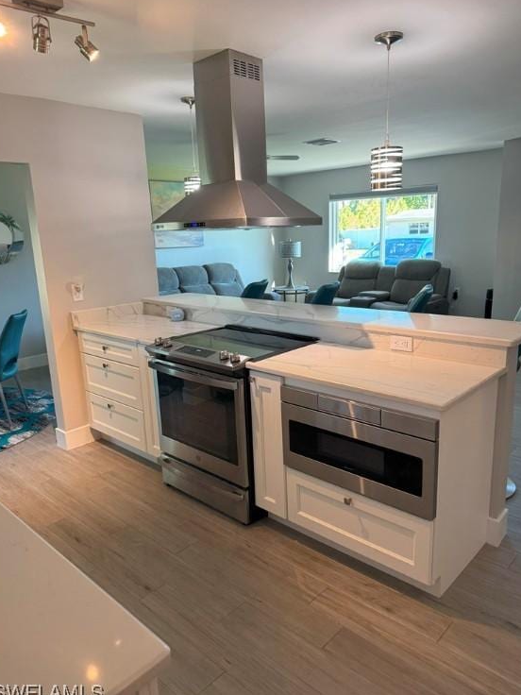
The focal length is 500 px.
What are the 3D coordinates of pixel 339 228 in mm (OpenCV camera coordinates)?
(1415, -2126, 9027)

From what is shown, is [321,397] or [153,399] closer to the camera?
[321,397]

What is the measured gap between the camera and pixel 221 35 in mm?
2378

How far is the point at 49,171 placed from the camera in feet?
11.2

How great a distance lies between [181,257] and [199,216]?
564cm

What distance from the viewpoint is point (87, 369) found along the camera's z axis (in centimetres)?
377

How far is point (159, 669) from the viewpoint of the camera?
0.81 meters

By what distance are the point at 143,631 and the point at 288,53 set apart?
2724 mm

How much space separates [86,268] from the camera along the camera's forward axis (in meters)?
3.74

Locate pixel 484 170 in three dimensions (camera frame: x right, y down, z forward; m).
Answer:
(3.17, -2.50, 7.13)

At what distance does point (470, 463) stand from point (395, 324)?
84cm

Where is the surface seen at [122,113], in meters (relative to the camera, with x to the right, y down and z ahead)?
(-1.03, -1.75, 3.77)

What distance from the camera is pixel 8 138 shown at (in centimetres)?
319

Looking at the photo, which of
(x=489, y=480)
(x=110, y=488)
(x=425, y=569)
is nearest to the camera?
(x=425, y=569)

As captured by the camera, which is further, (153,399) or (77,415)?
(77,415)

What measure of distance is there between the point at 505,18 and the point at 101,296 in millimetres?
3031

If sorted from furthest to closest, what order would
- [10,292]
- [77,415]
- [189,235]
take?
[189,235] > [10,292] > [77,415]

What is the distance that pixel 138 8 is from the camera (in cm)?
208

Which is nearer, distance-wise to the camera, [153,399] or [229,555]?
[229,555]

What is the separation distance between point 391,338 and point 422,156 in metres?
5.81

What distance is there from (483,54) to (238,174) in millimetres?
1501

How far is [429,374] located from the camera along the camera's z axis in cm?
224

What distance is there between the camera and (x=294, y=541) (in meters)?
2.57
